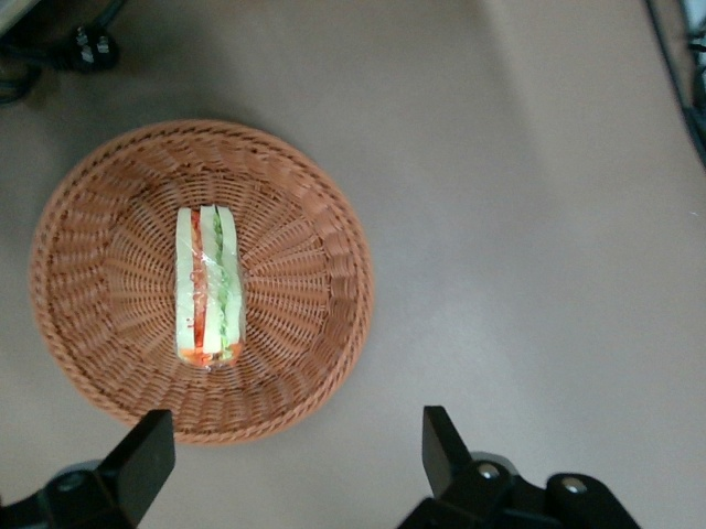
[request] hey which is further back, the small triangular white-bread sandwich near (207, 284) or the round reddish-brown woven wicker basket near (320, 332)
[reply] The round reddish-brown woven wicker basket.
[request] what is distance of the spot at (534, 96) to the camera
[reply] Approx. 42.0 cm.
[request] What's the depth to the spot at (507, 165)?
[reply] Approx. 42.8 cm.
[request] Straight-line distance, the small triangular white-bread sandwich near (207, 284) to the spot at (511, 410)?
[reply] Approx. 34.6 cm.
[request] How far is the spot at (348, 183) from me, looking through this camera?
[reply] Approx. 41.8 cm.
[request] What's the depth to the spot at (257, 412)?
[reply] Approx. 41.2 cm.
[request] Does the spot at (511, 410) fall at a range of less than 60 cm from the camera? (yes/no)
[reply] Yes.
